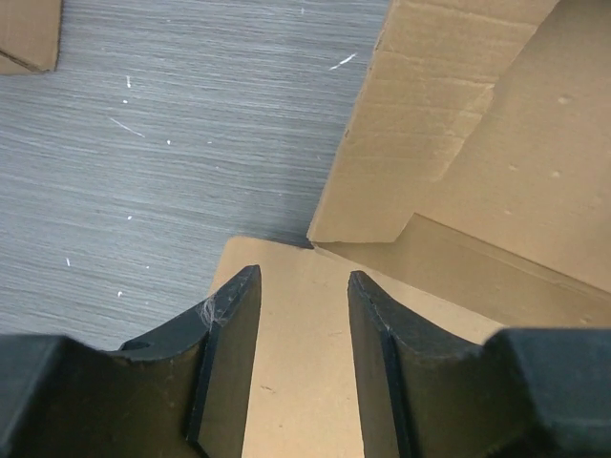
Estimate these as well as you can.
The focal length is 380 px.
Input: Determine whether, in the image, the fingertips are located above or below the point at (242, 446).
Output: The fingertips appear above the point at (242, 446) in the image.
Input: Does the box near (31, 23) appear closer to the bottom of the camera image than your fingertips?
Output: No.
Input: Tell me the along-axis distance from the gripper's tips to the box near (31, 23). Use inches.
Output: 10 in forward.
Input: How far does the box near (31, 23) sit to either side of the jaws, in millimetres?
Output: From here, 227 mm to the left.
